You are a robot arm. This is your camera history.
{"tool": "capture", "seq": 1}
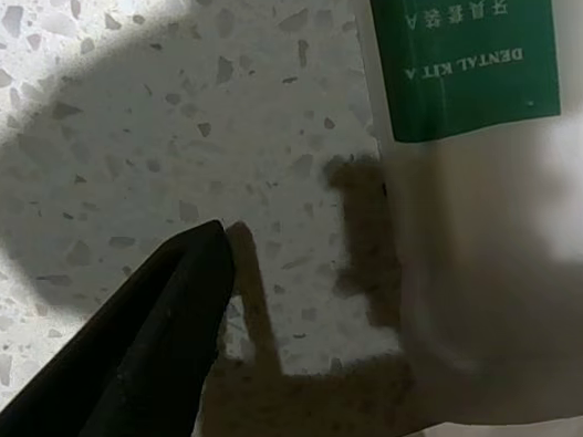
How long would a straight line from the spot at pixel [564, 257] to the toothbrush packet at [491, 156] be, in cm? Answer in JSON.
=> {"answer_cm": 2.4}
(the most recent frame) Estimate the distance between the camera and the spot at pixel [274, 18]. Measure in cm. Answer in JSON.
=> {"answer_cm": 12.5}
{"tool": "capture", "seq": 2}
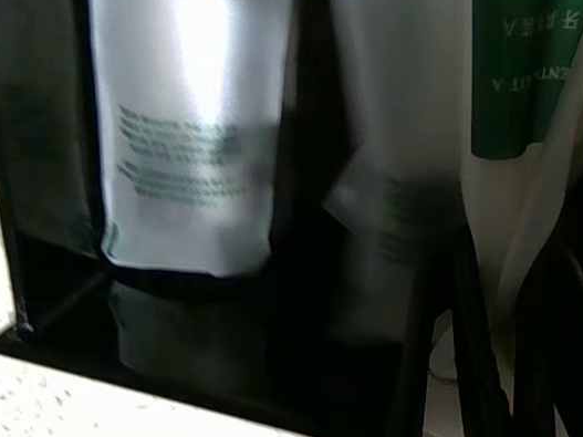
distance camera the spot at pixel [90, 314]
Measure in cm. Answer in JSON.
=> {"answer_cm": 15.8}
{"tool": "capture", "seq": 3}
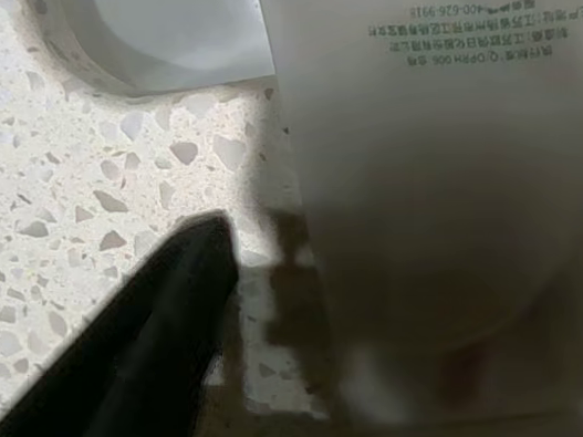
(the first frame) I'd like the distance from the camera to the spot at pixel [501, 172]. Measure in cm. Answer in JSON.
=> {"answer_cm": 11.7}
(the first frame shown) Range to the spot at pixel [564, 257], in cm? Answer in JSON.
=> {"answer_cm": 12.2}
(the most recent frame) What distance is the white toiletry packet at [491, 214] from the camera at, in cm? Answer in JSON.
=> {"answer_cm": 11.2}
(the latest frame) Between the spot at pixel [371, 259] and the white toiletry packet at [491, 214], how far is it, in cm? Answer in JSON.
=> {"answer_cm": 2.1}
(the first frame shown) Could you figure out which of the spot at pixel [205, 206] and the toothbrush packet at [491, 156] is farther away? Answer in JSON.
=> {"answer": "spot at pixel [205, 206]"}
